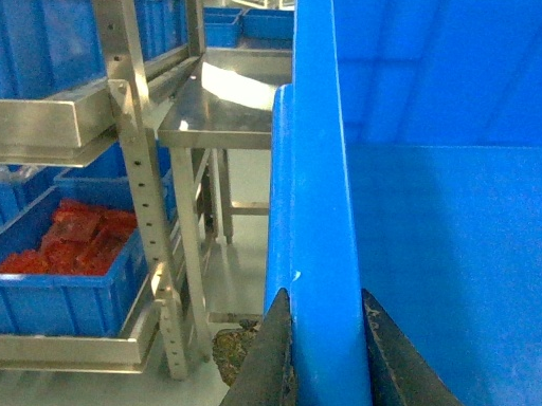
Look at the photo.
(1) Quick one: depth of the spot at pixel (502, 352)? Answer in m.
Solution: 0.236 m
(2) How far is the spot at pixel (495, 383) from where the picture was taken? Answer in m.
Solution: 0.226 m
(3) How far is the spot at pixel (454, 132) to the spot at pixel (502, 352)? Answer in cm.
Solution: 15.2 cm
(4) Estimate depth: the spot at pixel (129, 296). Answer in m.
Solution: 1.003 m
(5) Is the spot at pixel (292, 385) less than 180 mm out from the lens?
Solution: yes
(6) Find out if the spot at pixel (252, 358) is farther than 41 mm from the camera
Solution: yes
